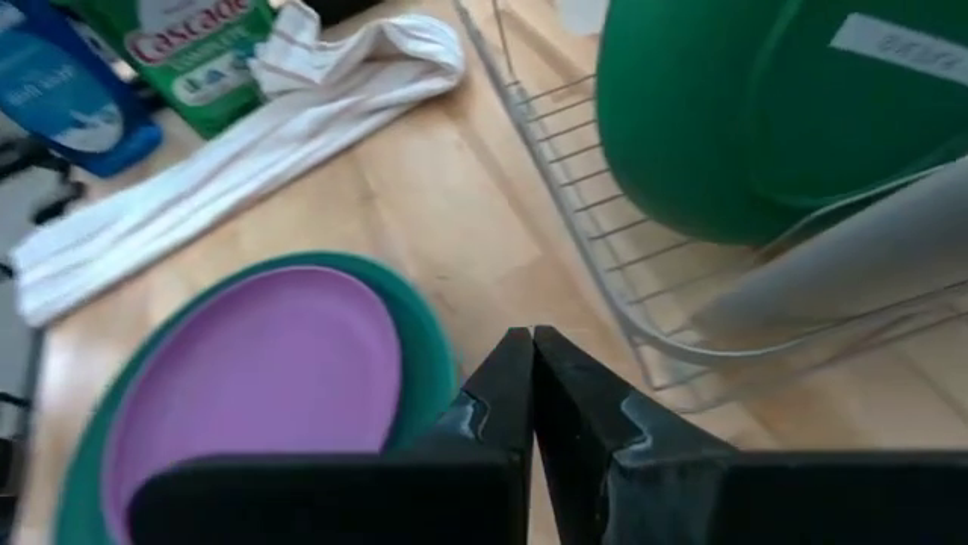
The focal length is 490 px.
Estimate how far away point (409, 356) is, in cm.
30.9
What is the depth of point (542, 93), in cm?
46.4
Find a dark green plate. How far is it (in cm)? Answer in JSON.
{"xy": [428, 356], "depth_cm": 30.1}
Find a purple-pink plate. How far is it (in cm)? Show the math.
Pixel: (269, 377)
Endpoints: (110, 439), (395, 334)
Size in the image = √((395 − 110)² + (439 − 334)²) = 304 px
Actual size ≈ 19.7 cm
Distance from the camera = focal length × actual size / size in the image = 490 × 19.7 / 304 = 31.8 cm
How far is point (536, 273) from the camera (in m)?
0.35
